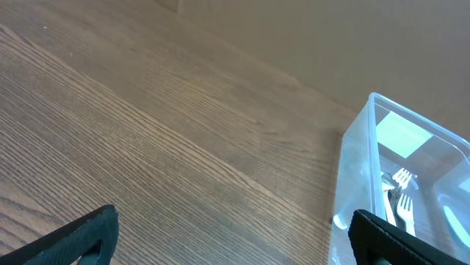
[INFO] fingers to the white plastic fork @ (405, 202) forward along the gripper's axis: 0.226 meters.
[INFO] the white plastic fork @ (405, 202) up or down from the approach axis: Down.
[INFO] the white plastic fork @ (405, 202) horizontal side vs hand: Right.
